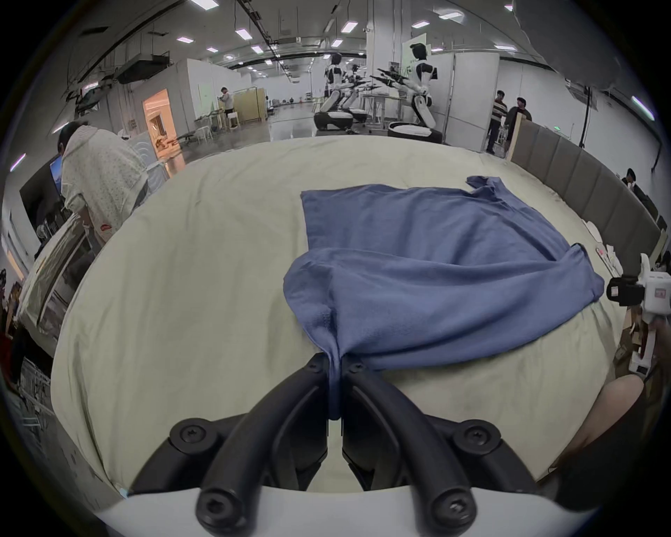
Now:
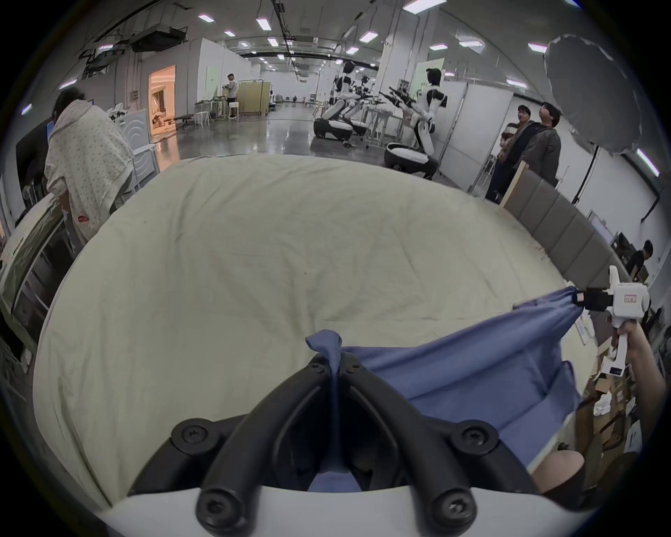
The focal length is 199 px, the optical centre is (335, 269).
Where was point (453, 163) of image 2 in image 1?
[457, 133]
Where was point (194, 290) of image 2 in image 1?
[211, 233]
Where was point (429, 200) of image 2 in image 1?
[430, 155]
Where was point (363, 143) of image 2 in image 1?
[366, 129]
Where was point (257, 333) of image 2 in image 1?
[267, 250]
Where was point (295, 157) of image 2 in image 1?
[296, 140]
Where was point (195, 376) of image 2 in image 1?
[205, 294]
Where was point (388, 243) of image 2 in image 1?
[390, 182]
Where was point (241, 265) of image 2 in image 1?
[253, 209]
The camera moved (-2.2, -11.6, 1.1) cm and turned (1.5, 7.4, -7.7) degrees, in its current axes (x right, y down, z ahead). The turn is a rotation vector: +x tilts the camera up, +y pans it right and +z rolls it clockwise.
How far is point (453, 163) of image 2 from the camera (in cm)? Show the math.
In image 1: (457, 133)
Lens distortion: too large to triangulate
Depth ~ 260.2 cm
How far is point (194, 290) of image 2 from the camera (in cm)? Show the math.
In image 1: (211, 233)
Lens distortion: too large to triangulate
Depth ~ 25.5 cm
